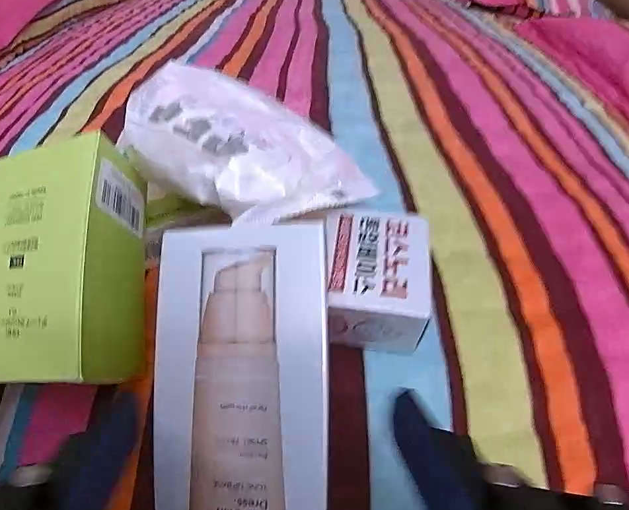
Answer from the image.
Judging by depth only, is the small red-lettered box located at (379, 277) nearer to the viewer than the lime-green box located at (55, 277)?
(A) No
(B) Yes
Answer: (A)
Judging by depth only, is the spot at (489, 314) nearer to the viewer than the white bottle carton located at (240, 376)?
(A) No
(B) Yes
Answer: (A)
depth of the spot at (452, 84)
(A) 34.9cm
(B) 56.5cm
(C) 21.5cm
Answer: (A)
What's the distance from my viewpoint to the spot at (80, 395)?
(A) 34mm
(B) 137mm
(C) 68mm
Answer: (B)
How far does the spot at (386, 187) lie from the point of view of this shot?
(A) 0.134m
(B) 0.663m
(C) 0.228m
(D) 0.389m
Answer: (C)
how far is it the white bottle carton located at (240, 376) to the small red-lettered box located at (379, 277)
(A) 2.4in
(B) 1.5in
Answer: (A)
